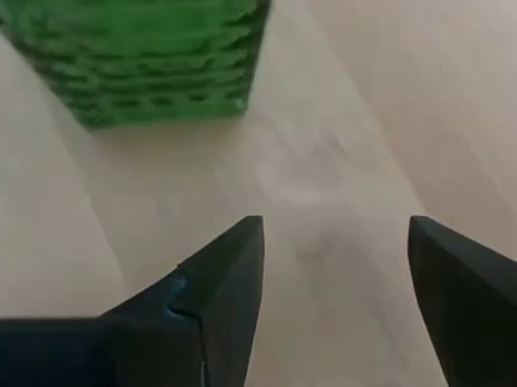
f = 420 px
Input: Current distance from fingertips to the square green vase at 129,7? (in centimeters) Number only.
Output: 7.1
